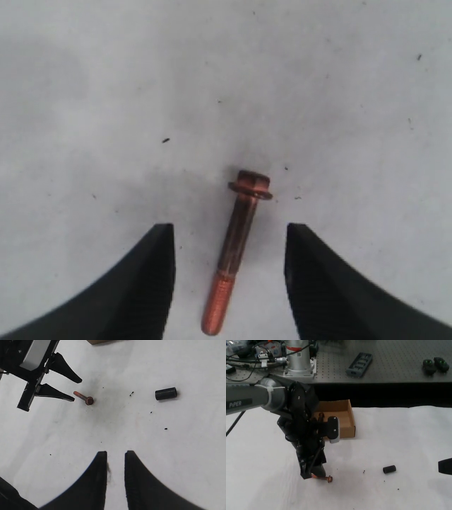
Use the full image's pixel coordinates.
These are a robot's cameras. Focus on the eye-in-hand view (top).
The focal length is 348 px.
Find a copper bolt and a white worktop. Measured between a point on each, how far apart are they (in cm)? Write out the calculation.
Copper bolt: at (237, 248), depth ≈ 15.0 cm
White worktop: at (107, 85), depth ≈ 15.2 cm
Difference across the image ≈ 9.0 cm
Depth difference = 15.2 - 15.0 = 0.2 cm
Total distance = sqrt(difference across the image^2 + depth difference^2) = sqrt(9.0^2 + 0.2^2) = 9.0 cm
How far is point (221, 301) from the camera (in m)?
0.151
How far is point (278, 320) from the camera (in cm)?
15.8
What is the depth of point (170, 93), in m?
0.154
